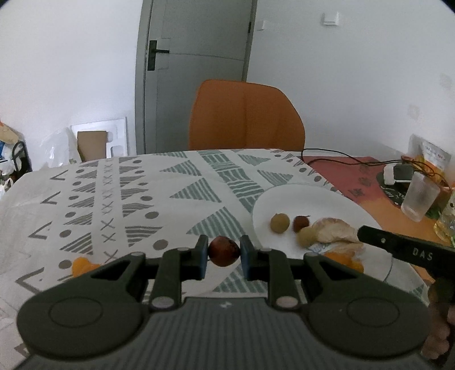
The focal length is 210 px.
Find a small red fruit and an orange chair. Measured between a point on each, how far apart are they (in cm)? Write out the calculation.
Small red fruit: pixel (301, 222), depth ≈ 27.7 cm
Orange chair: pixel (246, 114), depth ≈ 77.0 cm
Difference across the image ≈ 33.7 cm
Depth difference = 77.0 − 27.7 = 49.3 cm
Distance = √(difference across the image² + depth difference²) = √(33.7² + 49.3²) = 59.7 cm
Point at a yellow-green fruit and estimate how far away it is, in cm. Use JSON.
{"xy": [279, 222], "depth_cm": 27.0}
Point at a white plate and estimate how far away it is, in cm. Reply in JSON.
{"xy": [327, 195], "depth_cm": 32.2}
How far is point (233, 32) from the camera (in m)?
1.32
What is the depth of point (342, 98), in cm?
83.4
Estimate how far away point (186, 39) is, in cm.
124.2
